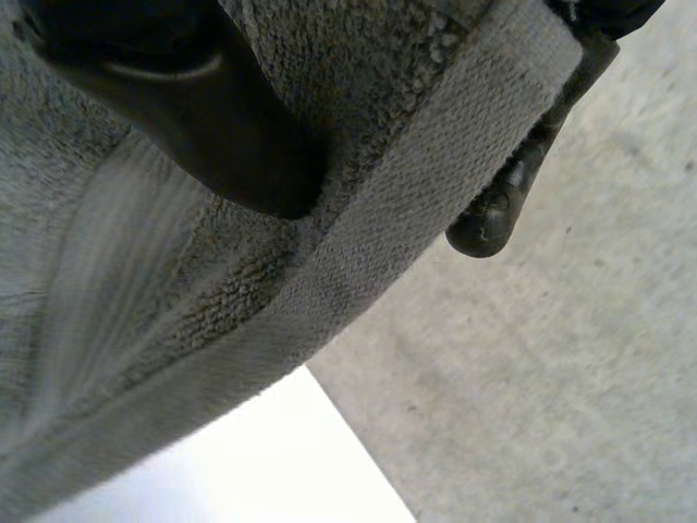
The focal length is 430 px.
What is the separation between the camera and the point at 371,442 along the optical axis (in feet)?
2.251

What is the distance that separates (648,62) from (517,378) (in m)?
0.444

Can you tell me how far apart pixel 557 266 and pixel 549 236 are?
4.1cm

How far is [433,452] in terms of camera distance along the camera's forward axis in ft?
2.133

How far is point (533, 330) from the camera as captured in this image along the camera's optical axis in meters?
0.594

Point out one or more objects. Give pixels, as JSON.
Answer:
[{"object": "hem", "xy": [436, 185]}]

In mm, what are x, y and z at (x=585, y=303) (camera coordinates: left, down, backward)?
(-321, 61, -569)

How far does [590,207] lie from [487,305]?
0.188 m

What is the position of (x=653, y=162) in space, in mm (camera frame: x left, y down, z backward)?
(-390, -120, -536)

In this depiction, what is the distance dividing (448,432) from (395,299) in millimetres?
213

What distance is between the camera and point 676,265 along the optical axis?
530mm

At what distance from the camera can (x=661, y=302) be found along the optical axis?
1.761ft

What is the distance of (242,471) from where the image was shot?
19.20 inches

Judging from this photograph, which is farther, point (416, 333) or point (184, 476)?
point (416, 333)

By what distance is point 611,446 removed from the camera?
562 mm

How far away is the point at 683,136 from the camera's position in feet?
1.720

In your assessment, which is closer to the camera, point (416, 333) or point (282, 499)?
point (282, 499)
